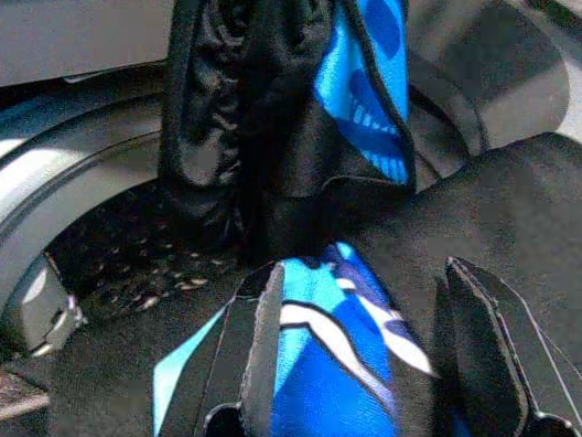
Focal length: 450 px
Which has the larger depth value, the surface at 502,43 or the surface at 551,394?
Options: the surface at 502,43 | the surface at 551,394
the surface at 502,43
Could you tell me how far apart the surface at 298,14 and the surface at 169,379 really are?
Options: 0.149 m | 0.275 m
0.149 m
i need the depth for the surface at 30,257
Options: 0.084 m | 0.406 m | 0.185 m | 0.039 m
0.406 m
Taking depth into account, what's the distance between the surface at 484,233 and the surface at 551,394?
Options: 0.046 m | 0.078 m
0.078 m
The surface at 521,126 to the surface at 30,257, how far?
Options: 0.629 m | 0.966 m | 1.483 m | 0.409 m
0.409 m
